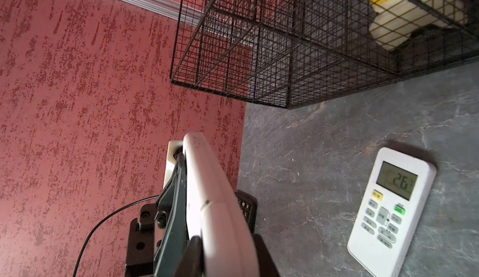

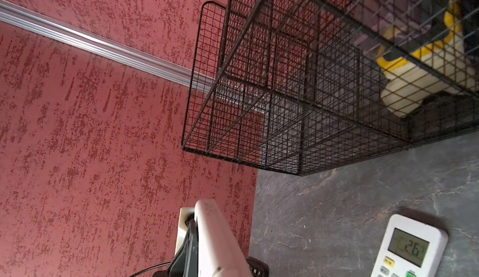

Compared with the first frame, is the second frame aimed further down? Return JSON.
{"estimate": "no"}
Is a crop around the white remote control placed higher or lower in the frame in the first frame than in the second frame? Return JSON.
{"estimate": "higher"}
